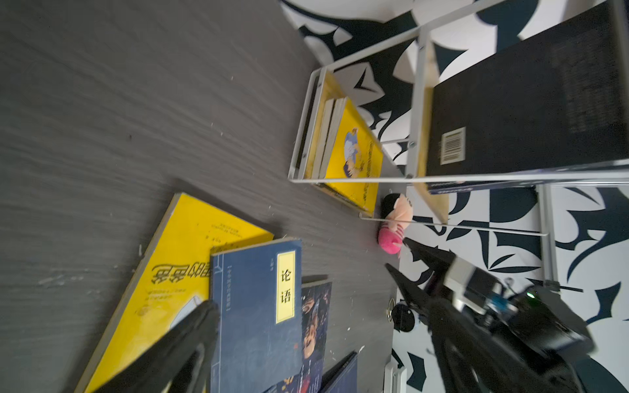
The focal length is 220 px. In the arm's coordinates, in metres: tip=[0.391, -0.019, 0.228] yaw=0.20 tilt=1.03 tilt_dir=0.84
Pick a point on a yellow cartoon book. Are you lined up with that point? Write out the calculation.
Yellow cartoon book: pixel (352, 154)
Where the gripper would land, going straight down: (156, 256)
Gap right in the image ≈ 0.291 m
Gap up in the image ≈ 0.134 m
Image right, in the arm's axes = (cos(yaw), sin(yaw)) = (cos(0.20), sin(0.20)) = (0.980, 0.199)
Image up, in the arm's axes = (-sin(yaw), cos(yaw)) = (-0.199, 0.980)
Move = gap right × image right + gap up × image up = 0.291 × (0.980, 0.199) + 0.134 × (-0.199, 0.980) = (0.259, 0.189) m
New position = tip + move = (0.391, -0.019) + (0.259, 0.189) = (0.650, 0.170) m
Length of the move = √(0.259² + 0.189²) = 0.321 m
Lined up (within 0.02 m)? 0.321 ≥ 0.02, so no
